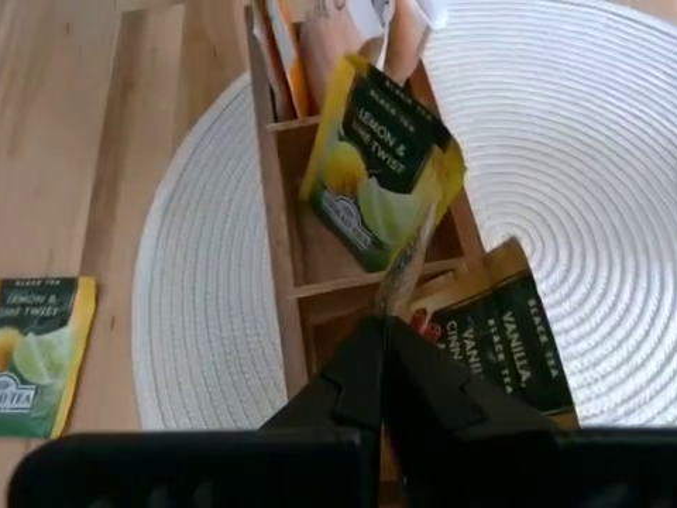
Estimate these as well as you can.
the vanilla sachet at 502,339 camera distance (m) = 0.140
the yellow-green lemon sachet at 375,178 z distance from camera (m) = 0.179
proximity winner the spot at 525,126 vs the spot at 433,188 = spot at 433,188
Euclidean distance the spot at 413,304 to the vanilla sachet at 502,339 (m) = 0.033
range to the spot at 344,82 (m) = 0.176
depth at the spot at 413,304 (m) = 0.161
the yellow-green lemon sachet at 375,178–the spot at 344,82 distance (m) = 0.039
